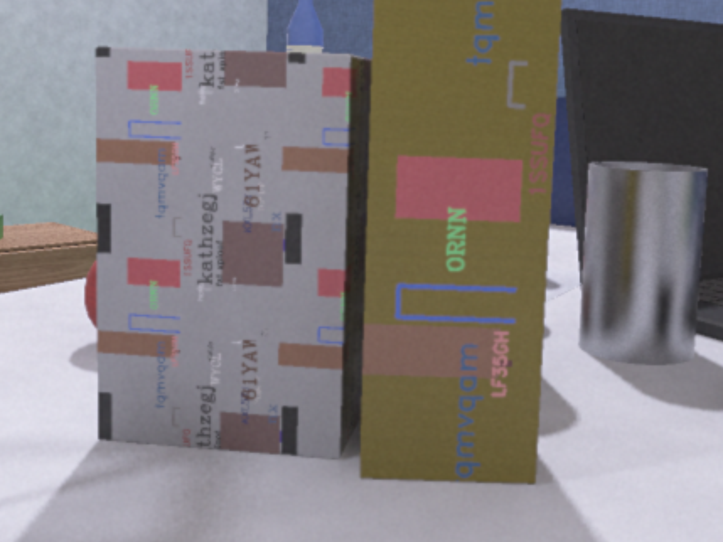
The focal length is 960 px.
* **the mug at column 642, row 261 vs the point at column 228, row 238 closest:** the point at column 228, row 238
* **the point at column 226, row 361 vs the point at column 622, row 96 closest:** the point at column 226, row 361
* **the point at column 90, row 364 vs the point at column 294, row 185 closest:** the point at column 294, row 185
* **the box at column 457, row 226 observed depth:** 14.4 inches
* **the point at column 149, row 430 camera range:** 16.5 inches
